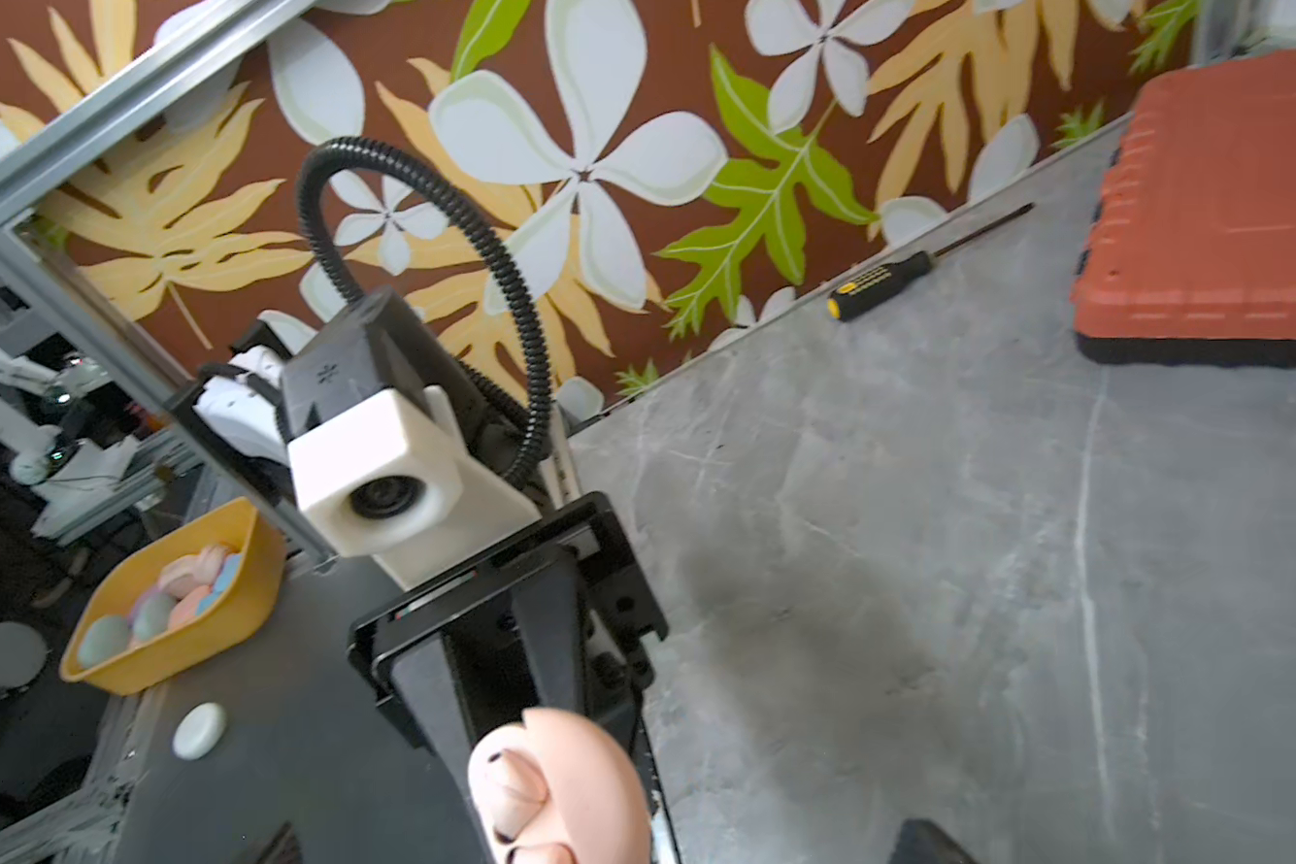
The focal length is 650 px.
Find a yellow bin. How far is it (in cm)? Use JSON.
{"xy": [230, 525], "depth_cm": 75.8}
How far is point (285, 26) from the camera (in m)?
0.479
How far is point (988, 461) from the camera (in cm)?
44.7
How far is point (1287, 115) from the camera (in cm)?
43.7
